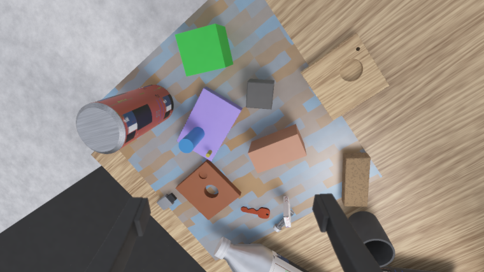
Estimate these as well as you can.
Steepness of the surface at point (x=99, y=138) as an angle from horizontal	0°
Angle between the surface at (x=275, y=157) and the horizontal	0°
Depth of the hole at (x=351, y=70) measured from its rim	0.007 meters
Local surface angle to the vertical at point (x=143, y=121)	0°
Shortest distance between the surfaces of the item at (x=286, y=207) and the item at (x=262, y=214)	0.026 meters
